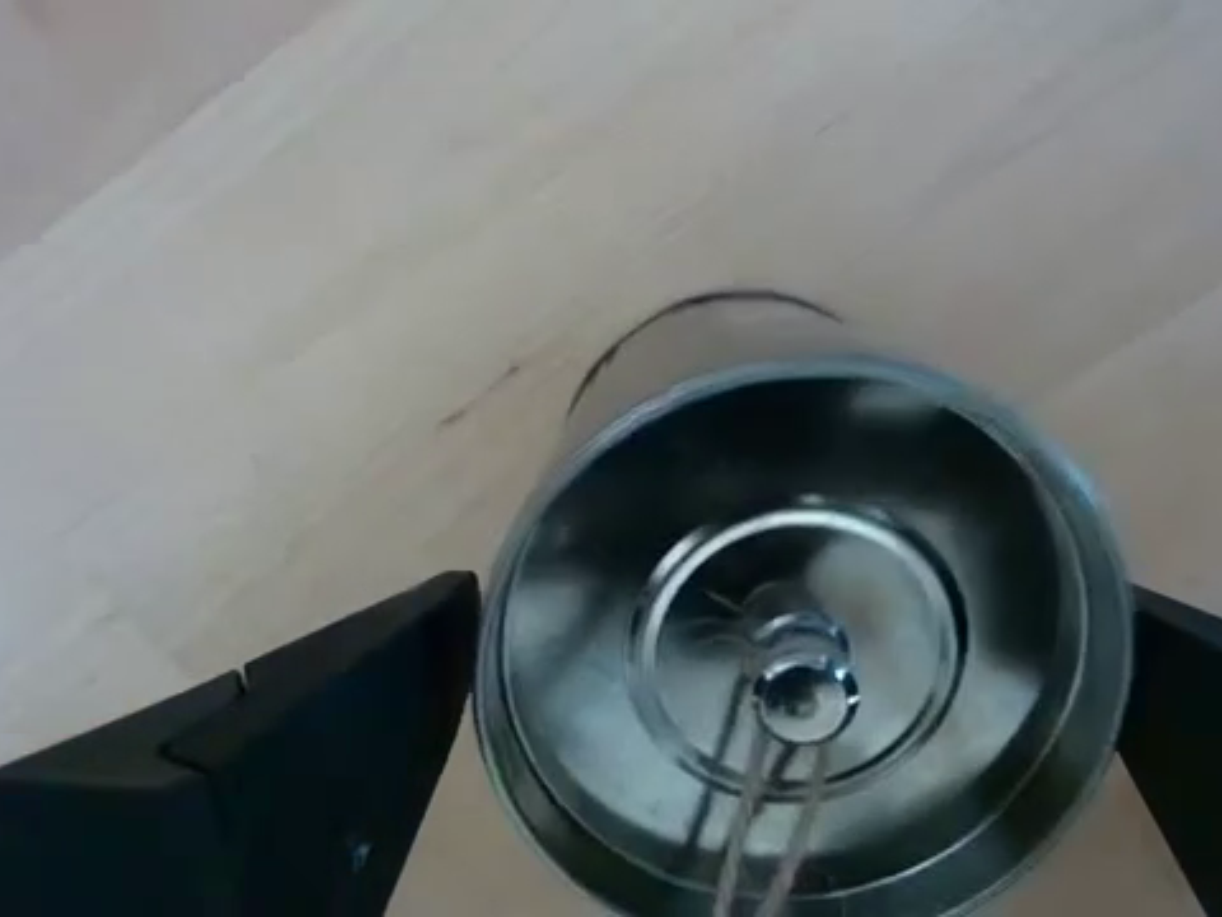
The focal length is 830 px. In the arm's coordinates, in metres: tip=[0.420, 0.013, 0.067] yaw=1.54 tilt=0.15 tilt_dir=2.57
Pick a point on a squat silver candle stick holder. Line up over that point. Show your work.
Squat silver candle stick holder: pixel (642, 533)
Going straight down, the gripper lands at: (776, 610)
Gap right in the image ≈ -0.017 m
Gap up in the image ≈ 0.016 m
Image right, in the arm's axes = (cos(yaw), sin(yaw)) = (cos(1.54), sin(1.54)) = (0.031, 1.000)
Image up, in the arm's axes = (-sin(yaw), cos(yaw)) = (-1.000, 0.031)
Move = gap right · image right + gap up · image up = -0.017 · (0.031, 1.000) + 0.016 · (-1.000, 0.031) = (-0.017, -0.017) m
Goal = tip + move = (0.420, 0.013) + (-0.017, -0.017) = (0.403, -0.004) m
Length of the move = √((-0.017)² + (-0.017)²) = 0.024 m
Lined up before the move (within 0.02 m)? 0.024 ≥ 0.02, so no
